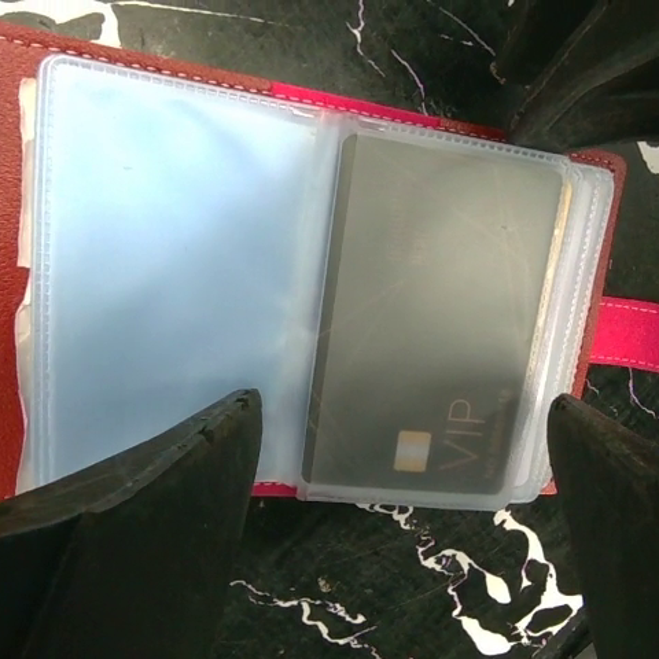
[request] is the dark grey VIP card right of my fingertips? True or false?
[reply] True
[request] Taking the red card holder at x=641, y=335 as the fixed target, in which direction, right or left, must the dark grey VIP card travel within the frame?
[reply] Right
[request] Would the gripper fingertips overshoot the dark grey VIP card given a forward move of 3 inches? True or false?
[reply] True
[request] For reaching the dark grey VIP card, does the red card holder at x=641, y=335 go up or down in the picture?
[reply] Up
